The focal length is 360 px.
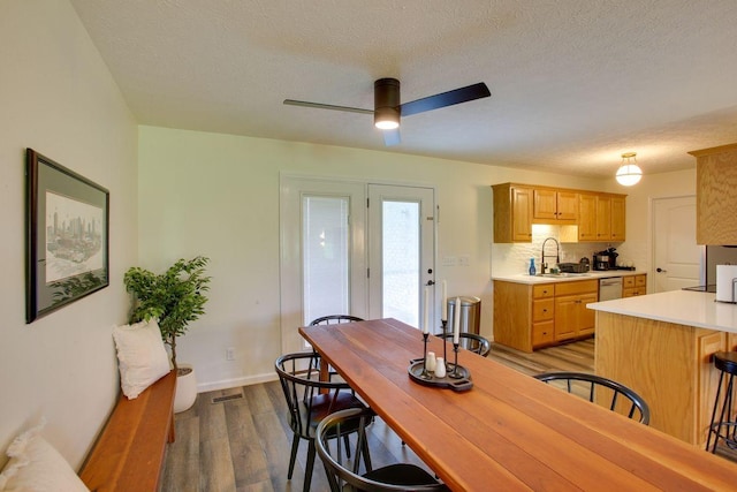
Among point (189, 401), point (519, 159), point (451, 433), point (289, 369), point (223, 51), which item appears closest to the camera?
point (451, 433)

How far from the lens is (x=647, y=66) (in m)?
2.09

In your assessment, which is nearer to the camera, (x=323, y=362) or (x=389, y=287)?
(x=323, y=362)

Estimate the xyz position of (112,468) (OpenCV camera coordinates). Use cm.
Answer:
(-110, 95, 155)

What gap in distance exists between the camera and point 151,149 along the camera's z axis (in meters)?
3.10

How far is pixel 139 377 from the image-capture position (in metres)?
2.27

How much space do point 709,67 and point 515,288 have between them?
9.67 ft

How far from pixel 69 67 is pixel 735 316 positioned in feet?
12.5

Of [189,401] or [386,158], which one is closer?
[189,401]

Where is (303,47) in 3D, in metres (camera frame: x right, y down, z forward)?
(-0.34, -1.03, 1.89)

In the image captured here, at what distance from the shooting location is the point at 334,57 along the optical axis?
6.48 ft

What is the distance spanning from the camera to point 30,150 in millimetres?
1160

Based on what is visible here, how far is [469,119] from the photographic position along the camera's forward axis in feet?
9.83

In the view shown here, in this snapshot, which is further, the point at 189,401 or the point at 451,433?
the point at 189,401

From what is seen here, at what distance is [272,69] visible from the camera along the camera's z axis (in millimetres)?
2123

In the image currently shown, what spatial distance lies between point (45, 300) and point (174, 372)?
60.6 inches

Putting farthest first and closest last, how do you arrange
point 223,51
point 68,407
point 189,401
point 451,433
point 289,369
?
point 289,369 → point 189,401 → point 223,51 → point 68,407 → point 451,433

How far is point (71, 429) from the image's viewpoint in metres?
1.50

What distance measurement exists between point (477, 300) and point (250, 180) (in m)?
2.96

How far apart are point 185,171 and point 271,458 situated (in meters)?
2.42

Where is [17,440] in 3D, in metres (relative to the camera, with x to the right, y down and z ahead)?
(-0.99, 0.55, 1.02)

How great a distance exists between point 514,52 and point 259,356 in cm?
321

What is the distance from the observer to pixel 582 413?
131 cm
